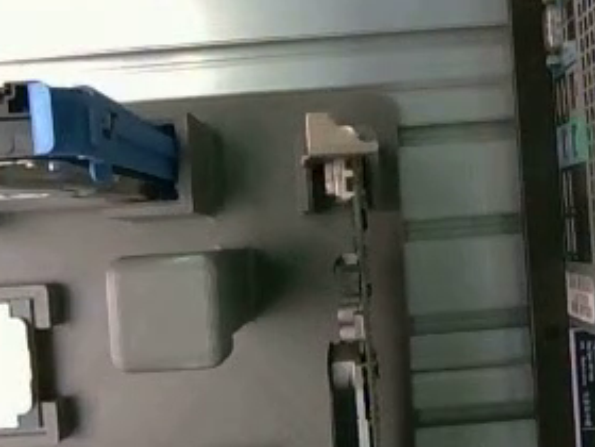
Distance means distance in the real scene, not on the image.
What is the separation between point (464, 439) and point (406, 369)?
0.040m

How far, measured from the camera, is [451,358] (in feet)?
1.152

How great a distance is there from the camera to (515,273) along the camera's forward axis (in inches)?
13.70

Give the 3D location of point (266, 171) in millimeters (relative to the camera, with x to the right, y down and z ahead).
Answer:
(-12, -21, 353)

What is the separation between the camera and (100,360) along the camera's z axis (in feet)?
1.171

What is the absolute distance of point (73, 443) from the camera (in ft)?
1.173

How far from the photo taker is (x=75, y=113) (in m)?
0.203

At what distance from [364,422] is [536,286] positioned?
0.104m

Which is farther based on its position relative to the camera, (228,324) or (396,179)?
(396,179)

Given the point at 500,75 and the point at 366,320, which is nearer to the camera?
the point at 366,320

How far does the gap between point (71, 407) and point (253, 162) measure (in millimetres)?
128

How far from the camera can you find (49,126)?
0.194 m

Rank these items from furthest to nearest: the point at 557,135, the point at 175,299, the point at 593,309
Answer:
the point at 557,135 > the point at 593,309 > the point at 175,299

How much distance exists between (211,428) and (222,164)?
0.363ft

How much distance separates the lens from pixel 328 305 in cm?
35.0

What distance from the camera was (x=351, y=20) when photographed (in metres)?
0.354

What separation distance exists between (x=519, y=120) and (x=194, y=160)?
0.425 ft

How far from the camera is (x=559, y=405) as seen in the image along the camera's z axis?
0.331 m

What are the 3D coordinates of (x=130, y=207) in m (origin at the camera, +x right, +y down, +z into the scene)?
(-0.061, -0.006, 0.315)

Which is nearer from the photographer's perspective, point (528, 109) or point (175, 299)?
point (175, 299)

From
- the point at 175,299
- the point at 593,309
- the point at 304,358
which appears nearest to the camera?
the point at 175,299

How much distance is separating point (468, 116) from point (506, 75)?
0.023 metres

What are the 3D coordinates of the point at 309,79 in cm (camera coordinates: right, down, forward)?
(0.6, -6.0, 35.6)
